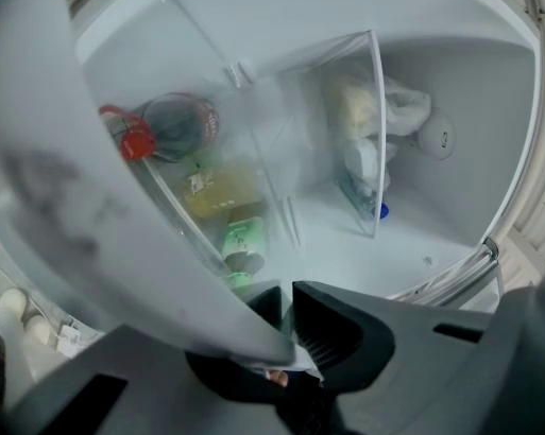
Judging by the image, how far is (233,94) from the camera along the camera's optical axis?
373 mm

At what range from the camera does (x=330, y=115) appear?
38.7 cm

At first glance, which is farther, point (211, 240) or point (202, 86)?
point (211, 240)

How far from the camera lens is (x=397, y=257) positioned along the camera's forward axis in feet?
0.956

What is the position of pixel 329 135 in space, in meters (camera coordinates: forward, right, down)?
(0.455, 0.181, -0.264)

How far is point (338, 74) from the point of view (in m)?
0.286

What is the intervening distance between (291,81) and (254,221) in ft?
1.313

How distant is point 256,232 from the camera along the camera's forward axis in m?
0.380

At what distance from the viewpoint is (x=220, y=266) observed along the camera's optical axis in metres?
0.349

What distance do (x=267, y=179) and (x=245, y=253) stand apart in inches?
11.71

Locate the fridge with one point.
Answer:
(469, 97)

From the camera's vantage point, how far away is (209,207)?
30.6 centimetres

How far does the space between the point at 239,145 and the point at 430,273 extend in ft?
1.954

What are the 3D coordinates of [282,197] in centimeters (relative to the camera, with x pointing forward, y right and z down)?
(59.8, 3.5, -7.4)

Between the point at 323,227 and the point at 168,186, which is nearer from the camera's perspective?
the point at 168,186

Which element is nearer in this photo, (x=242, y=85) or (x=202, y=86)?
(x=202, y=86)

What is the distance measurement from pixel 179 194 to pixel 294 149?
0.366m

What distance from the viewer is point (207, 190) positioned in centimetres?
28.5
